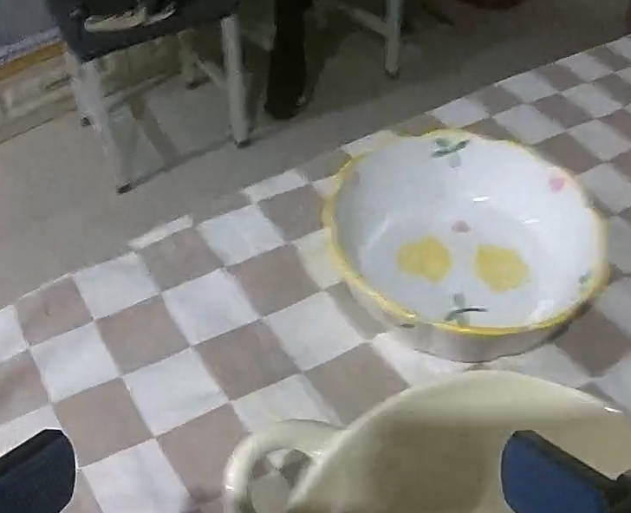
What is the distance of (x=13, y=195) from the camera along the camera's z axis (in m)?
1.60

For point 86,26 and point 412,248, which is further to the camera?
point 86,26

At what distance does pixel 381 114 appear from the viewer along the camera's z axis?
180.3cm

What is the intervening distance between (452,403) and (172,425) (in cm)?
12.9

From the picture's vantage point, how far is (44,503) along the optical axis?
115 millimetres

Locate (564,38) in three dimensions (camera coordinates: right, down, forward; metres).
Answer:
(0.924, -0.810, 2.179)

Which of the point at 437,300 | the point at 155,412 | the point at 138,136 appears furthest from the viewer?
the point at 138,136

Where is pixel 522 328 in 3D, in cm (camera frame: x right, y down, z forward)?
(9.1, 3.1, 27.5)

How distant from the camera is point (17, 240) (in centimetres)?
147.9

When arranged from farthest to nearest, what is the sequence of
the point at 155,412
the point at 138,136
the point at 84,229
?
the point at 138,136 → the point at 84,229 → the point at 155,412

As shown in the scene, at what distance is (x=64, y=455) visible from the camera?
0.409 feet

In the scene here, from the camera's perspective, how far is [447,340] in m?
0.29

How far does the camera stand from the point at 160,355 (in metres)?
0.31

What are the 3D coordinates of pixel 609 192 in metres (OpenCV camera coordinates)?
(0.195, -0.044, 0.398)

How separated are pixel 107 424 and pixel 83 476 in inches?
1.11

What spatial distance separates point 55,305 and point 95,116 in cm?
133.1

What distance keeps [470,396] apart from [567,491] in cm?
13.1

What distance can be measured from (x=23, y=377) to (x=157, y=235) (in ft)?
0.38

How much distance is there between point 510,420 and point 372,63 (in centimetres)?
188.7

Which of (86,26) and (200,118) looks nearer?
(86,26)

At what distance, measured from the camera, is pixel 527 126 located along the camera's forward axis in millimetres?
447

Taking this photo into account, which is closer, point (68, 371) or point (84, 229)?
point (68, 371)

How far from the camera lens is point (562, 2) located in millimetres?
2402
